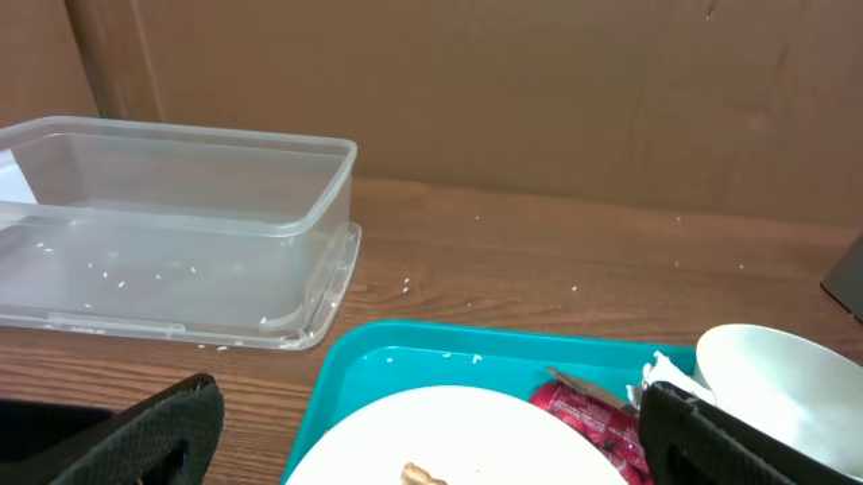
How far above or below the gripper's pointing line is the white plate at pixel (480, 438) in the wrist camera image?
a) down by 14.6 centimetres
b) up by 14.6 centimetres
=> a) down by 14.6 centimetres
how much further does the gripper need to advance to be level with the red wrapper at pixel (595, 418)
a) 21.4 centimetres
b) 12.9 centimetres
=> b) 12.9 centimetres
Which one's closer to the fingers, the white bowl at pixel (786, 384) or the teal tray at pixel (397, 356)?
a) the teal tray
b) the white bowl
=> a) the teal tray
am i left of the white plate at pixel (480, 438)
a) Yes
b) No
=> a) Yes
Is the red wrapper at pixel (595, 418) sitting left or right of the fingertips?
a) right
b) left
=> a) right
